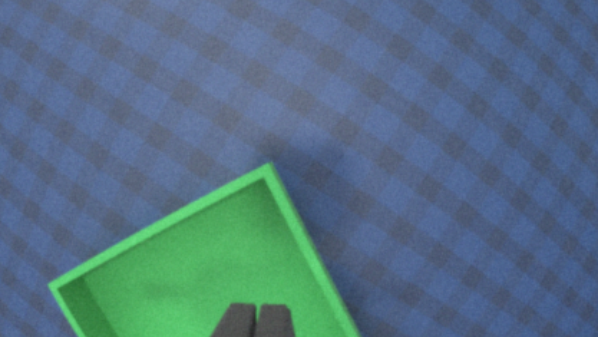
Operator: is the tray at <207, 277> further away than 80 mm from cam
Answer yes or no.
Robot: Yes
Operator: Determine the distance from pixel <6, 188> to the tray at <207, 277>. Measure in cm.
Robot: 13.7 cm
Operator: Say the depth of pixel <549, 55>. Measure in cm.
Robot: 18.3 cm
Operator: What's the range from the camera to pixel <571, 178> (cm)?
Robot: 18.6 cm
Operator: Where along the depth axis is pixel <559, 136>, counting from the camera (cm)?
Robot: 18.5 cm
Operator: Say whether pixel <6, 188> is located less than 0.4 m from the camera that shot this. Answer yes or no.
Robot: Yes
